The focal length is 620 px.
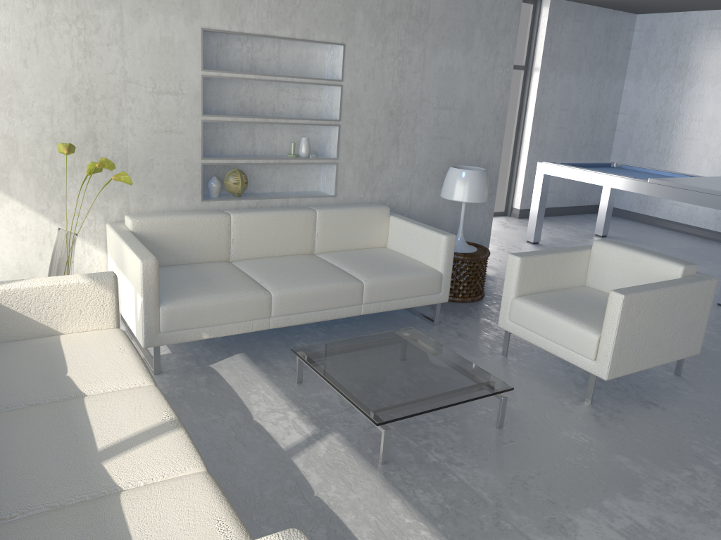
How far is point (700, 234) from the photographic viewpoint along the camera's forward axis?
23.9ft

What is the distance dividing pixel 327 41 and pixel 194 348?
6.74 feet

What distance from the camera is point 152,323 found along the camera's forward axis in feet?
9.71

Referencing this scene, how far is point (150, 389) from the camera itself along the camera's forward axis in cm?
217

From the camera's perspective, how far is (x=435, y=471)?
2454mm

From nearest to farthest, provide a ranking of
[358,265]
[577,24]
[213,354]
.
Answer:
[213,354] → [358,265] → [577,24]

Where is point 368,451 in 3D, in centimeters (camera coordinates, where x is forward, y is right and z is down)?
(256, 3, 74)

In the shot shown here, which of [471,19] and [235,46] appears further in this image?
[471,19]

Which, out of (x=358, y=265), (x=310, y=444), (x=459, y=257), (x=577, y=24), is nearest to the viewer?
(x=310, y=444)

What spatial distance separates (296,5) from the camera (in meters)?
3.74

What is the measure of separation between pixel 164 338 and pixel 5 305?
2.49ft

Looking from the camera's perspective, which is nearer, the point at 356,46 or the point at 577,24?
the point at 356,46

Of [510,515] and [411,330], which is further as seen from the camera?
[411,330]

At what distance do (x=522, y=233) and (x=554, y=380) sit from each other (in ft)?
12.1

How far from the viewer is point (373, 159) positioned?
434 cm

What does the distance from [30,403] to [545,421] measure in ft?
6.99

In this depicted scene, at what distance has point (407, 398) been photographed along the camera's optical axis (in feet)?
8.58

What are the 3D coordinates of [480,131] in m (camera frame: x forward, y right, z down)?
(4.77, 0.92, -1.06)

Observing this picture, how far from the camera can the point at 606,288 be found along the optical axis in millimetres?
3631

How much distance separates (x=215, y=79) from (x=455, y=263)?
1.98 metres

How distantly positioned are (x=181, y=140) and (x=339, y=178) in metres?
1.10

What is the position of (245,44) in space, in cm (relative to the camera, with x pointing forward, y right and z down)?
(386, -71, -140)

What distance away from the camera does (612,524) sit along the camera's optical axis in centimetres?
222
